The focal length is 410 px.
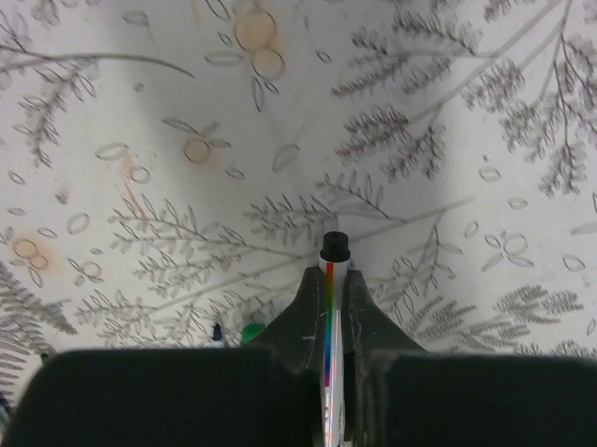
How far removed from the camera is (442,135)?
0.420 ft

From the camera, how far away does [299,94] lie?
0.421ft

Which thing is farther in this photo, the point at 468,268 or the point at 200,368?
the point at 468,268

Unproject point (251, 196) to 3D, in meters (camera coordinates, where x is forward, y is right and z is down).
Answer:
(0.143, -0.016, -0.009)

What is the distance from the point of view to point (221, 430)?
0.031 metres

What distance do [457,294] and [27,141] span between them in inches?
6.30

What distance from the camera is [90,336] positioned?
0.173 metres

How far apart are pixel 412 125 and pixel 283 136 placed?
42mm

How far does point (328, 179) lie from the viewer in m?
0.138

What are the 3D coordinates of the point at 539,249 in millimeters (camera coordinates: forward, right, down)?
(139, 88, 10)

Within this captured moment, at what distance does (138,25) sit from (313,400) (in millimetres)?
121

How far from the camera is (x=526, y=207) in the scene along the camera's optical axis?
134 millimetres

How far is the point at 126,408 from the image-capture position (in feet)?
0.108

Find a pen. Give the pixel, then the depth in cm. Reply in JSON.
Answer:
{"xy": [335, 250], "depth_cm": 13.9}

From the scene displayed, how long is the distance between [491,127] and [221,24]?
0.089 m

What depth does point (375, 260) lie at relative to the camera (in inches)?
5.80

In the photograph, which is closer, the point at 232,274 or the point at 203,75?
the point at 203,75

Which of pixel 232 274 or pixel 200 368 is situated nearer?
pixel 200 368
